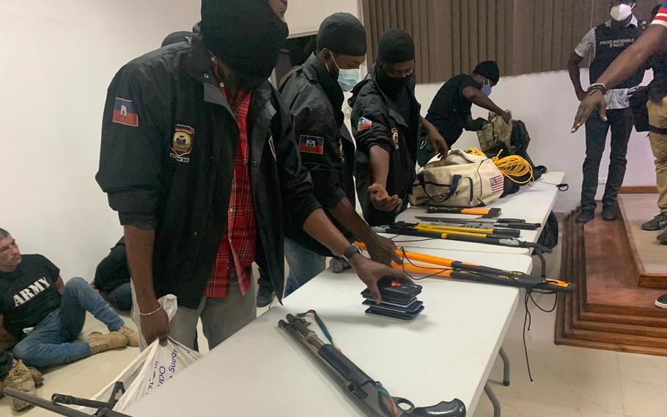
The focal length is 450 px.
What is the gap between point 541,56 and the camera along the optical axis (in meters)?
4.06

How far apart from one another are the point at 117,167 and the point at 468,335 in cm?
87

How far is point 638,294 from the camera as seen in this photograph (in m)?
2.33

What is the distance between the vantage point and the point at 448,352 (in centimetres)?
100

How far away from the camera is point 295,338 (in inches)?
42.5

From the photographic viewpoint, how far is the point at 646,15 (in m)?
3.58

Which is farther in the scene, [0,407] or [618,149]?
[618,149]

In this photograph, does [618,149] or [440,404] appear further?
[618,149]

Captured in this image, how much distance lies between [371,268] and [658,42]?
1.55 metres

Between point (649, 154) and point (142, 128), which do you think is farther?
point (649, 154)

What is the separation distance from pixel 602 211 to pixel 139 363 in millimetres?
3662

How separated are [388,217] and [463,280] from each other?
683mm

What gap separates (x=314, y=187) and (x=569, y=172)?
3.57 meters

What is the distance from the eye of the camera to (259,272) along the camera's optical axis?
1373 millimetres

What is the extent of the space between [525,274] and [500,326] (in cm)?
28

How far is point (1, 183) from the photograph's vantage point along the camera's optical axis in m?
3.00

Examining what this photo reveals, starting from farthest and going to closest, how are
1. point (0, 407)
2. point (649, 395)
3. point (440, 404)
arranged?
point (0, 407), point (649, 395), point (440, 404)

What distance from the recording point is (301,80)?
5.30ft

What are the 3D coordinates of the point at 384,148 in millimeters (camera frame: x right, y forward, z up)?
(213, 1888, 249)

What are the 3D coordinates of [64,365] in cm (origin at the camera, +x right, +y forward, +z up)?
(-157, 265, -92)

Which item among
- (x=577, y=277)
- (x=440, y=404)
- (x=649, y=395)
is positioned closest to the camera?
(x=440, y=404)

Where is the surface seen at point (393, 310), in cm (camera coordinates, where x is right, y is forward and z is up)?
(15, 115, -26)

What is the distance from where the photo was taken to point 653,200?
3635mm
